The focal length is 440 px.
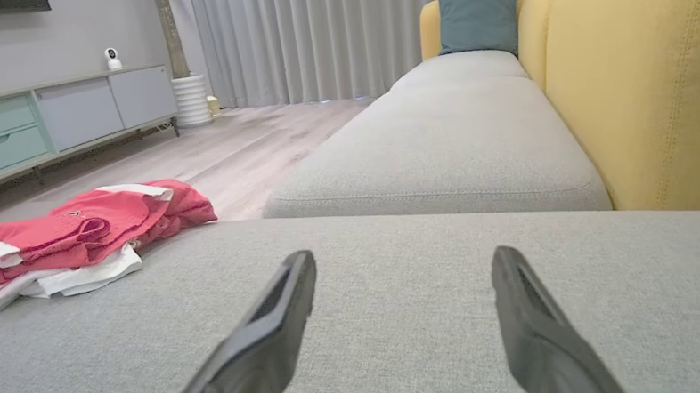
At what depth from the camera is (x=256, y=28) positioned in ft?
12.997

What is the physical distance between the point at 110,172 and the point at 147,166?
195mm

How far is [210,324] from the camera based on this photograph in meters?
0.330

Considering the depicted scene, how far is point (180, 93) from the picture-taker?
341.5 cm

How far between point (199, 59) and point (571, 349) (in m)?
4.411

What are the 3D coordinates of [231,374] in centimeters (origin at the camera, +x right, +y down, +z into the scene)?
(-2.0, 3.0, 7.3)

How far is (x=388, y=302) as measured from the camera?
1.029 feet

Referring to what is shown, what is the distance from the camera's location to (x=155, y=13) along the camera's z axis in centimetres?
361.9

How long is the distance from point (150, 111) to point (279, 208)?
2631 mm

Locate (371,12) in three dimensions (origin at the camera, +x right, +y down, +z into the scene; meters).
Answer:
(0.184, -1.484, 3.653)

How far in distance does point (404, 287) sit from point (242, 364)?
26.3 centimetres

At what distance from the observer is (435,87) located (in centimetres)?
139.7

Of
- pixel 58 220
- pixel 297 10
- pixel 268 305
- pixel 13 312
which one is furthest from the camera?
pixel 297 10

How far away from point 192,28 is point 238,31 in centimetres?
39.3

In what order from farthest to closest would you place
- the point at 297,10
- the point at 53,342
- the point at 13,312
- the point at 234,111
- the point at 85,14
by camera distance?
the point at 234,111, the point at 297,10, the point at 85,14, the point at 13,312, the point at 53,342

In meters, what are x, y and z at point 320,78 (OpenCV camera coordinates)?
(-0.250, -1.023, 3.953)

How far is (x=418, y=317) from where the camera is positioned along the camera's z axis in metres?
0.292

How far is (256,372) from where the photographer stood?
0.250ft

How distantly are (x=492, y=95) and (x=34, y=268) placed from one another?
102.8cm

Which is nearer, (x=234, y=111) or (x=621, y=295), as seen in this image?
(x=621, y=295)

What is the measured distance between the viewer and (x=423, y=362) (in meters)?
0.253

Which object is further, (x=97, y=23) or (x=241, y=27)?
(x=241, y=27)

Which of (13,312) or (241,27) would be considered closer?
(13,312)
